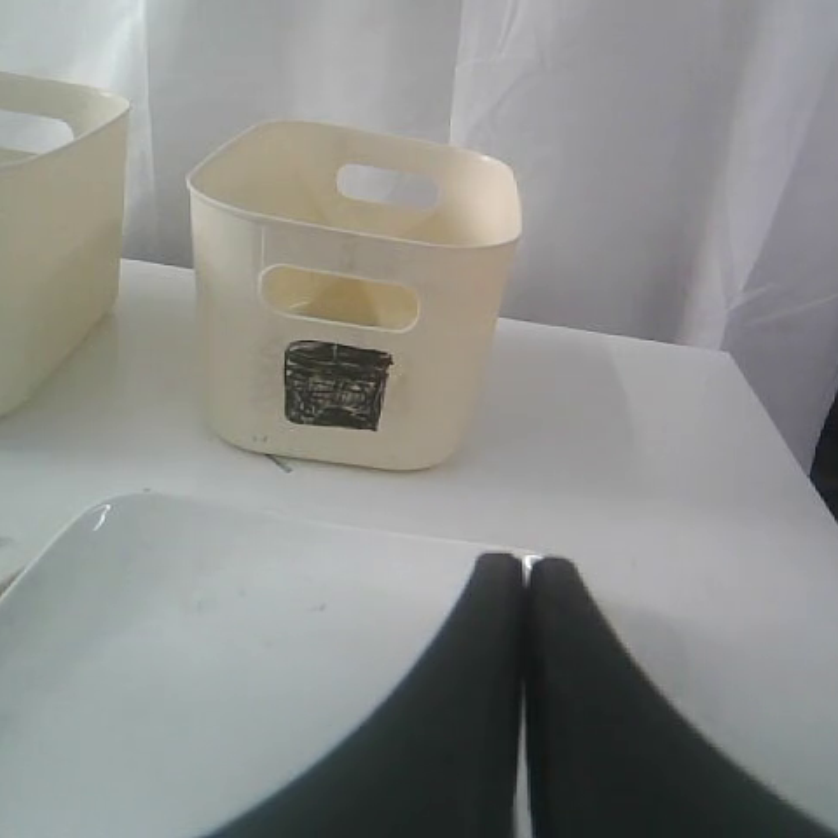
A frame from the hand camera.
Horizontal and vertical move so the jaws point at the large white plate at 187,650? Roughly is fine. Left: 0.14 m; down: 0.17 m.
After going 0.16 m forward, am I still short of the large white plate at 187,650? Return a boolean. True
